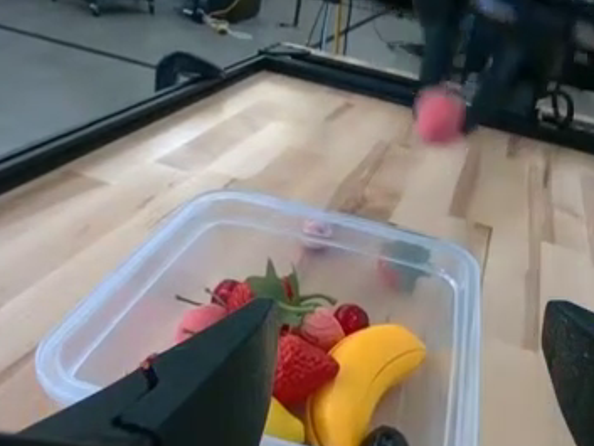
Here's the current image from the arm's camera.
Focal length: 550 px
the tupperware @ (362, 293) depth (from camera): 37.1cm
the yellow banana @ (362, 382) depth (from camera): 28.9cm
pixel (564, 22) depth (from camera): 28.3cm
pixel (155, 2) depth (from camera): 466.5cm
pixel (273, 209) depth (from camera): 37.6cm
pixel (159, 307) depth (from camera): 32.6cm
